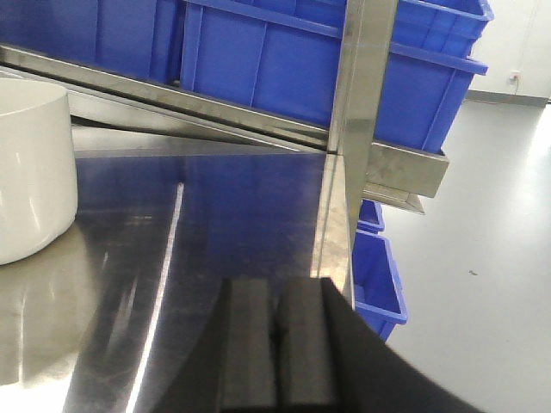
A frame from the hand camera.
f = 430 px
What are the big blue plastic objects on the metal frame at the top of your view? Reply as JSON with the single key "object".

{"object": "plastic crates"}

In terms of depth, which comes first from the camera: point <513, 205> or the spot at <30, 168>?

spot at <30, 168>

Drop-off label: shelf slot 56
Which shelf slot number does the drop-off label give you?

The label gives shelf slot 56.

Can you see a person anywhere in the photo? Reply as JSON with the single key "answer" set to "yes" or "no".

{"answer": "no"}

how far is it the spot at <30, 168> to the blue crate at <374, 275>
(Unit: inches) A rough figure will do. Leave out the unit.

42

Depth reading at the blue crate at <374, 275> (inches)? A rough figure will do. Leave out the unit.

49

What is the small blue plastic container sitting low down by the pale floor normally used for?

It is normally used for holding, storing or carrying things.

